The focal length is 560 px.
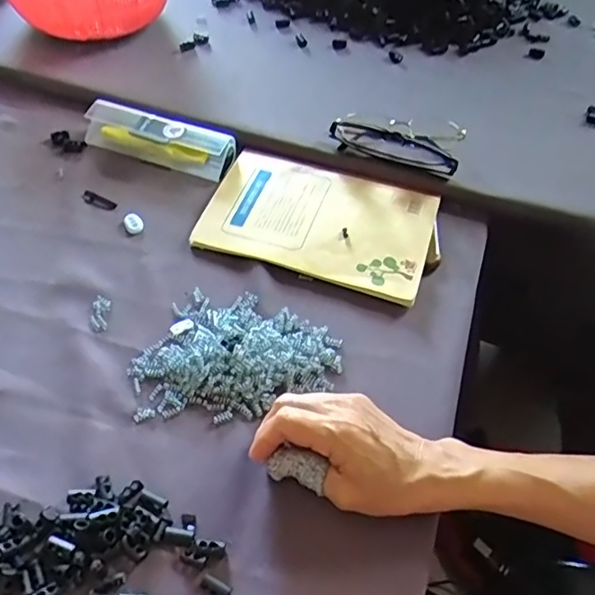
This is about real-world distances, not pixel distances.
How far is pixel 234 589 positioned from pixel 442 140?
19.13 inches

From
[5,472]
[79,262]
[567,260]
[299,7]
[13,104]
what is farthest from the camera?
[299,7]

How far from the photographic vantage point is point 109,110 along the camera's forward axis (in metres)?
0.576

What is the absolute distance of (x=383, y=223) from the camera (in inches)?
20.63

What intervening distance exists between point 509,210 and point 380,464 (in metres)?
0.315

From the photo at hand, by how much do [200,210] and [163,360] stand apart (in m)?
0.170

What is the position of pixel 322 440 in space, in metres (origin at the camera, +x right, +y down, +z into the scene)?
(0.015, 0.087, 0.340)

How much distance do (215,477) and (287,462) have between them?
0.053m

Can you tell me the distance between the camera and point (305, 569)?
35.0 centimetres

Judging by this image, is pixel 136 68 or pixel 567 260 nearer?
pixel 567 260

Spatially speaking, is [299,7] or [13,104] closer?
[13,104]

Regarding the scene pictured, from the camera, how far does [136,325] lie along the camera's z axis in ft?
1.484

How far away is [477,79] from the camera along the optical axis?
716 mm

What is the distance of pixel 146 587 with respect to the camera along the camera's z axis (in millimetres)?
338

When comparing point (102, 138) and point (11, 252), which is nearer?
point (11, 252)

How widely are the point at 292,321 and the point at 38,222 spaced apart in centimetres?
26.7

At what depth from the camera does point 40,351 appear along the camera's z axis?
43.7 cm

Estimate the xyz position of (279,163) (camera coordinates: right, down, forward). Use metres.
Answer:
(-0.019, -0.138, 0.572)

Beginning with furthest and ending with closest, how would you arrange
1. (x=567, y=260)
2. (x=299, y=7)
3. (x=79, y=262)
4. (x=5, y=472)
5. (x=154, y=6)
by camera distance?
(x=299, y=7)
(x=154, y=6)
(x=567, y=260)
(x=79, y=262)
(x=5, y=472)

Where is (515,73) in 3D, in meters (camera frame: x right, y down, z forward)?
(0.282, -0.289, 0.720)

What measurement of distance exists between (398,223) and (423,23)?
1.214 feet

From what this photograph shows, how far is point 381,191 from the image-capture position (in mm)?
553

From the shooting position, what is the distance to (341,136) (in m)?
0.594
